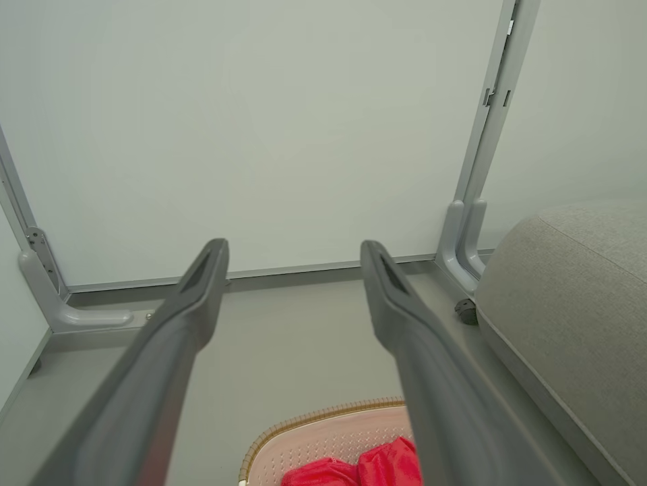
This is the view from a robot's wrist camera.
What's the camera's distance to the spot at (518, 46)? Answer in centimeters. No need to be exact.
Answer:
71
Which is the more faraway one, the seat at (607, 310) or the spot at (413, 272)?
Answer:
spot at (413, 272)
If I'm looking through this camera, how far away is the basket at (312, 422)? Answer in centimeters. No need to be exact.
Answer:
44
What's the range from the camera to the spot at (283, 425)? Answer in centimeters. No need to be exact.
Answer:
42
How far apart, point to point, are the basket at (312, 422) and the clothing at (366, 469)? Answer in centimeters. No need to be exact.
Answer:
9
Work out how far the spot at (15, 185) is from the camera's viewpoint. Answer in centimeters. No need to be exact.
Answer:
55
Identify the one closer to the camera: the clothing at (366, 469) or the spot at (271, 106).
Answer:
clothing at (366, 469)
